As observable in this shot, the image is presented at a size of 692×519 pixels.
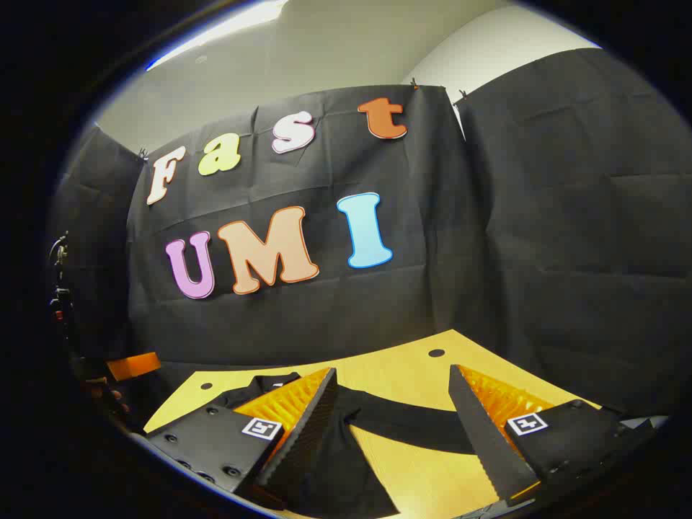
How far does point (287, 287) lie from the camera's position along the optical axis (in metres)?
0.85

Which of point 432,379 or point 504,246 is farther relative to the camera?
point 504,246

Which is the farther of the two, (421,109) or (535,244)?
(421,109)

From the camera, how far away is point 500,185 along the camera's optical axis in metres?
0.82

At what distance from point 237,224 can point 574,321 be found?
1.38m

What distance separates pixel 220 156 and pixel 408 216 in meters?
0.88

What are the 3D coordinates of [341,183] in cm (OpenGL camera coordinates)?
(-2.5, 33.0, -87.0)

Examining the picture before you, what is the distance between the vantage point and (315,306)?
842 mm

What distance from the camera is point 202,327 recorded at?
842mm

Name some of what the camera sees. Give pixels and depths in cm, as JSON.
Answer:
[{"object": "tabletop", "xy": [391, 375], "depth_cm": 59.1}]

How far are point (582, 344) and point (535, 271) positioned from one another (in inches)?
16.20

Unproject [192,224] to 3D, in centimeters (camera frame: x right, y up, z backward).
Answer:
(-65.0, 18.0, -83.1)

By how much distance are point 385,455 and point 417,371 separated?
0.34m

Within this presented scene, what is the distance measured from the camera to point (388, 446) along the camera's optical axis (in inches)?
11.74

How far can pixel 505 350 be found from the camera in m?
0.88

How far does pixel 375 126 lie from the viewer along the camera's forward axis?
2.867 feet

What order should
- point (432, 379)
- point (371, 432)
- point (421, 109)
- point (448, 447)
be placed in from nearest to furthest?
point (448, 447), point (371, 432), point (432, 379), point (421, 109)

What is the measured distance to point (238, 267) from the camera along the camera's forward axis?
2.757ft
